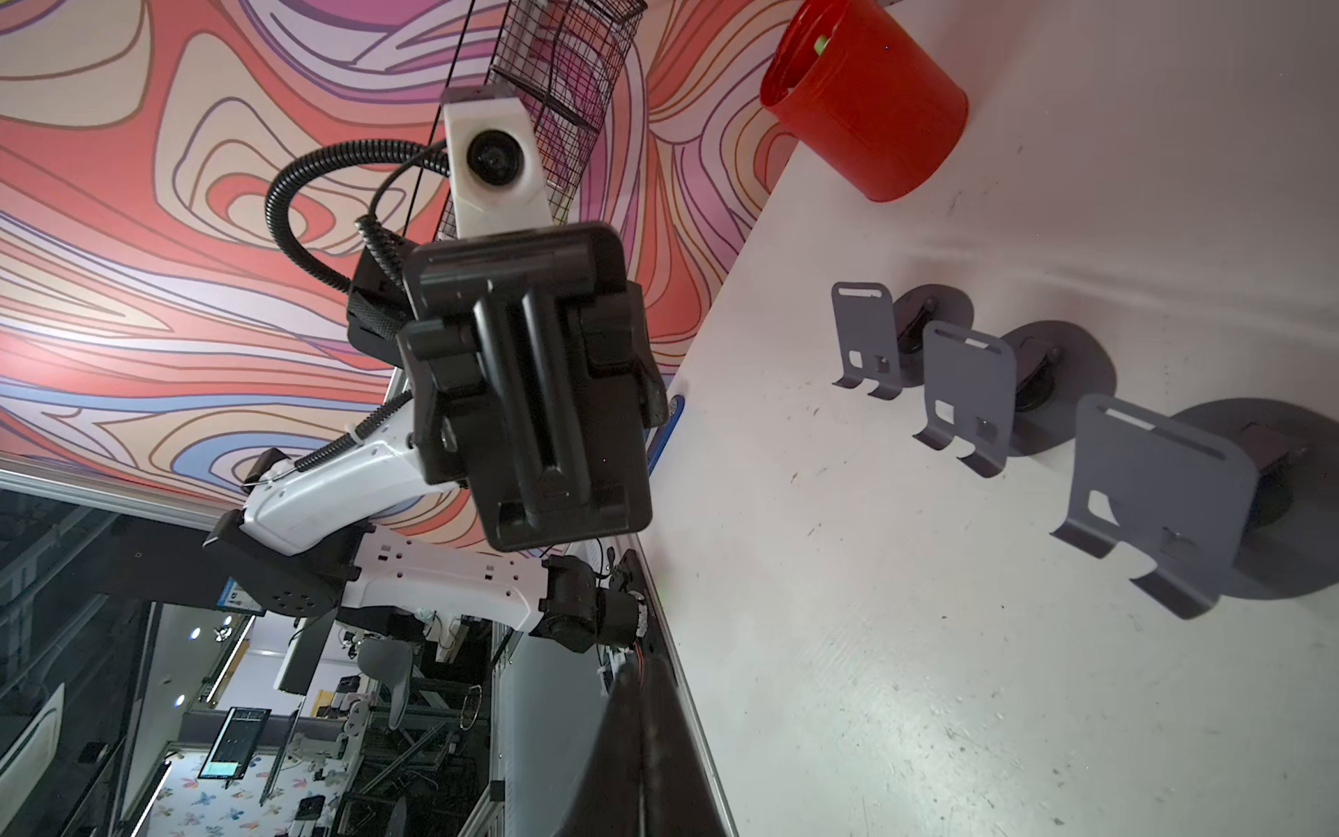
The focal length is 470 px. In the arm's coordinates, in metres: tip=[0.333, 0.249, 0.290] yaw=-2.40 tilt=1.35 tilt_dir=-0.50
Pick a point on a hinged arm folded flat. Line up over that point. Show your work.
Hinged arm folded flat: pixel (530, 393)
Going straight down, the gripper lands at: (1145, 786)
Gap right in the picture ~ -0.028 m
Gap up in the picture ~ 0.081 m
Picture right, in the arm's axes = (cos(yaw), sin(yaw)) = (cos(-2.40), sin(-2.40)) = (-0.737, -0.675)
Picture up, in the arm's axes = (-sin(yaw), cos(yaw)) = (0.675, -0.737)
Move = gap right * picture right + gap up * picture up = -0.028 * (-0.737, -0.675) + 0.081 * (0.675, -0.737) = (0.075, -0.041) m
Target = tip + move = (0.333, 0.249) + (0.075, -0.041) = (0.408, 0.208) m
Length of the move = sqrt(0.075**2 + (-0.041)**2) = 0.085 m
Lined up before the move (within 0.02 m)? 0.085 >= 0.02, so no
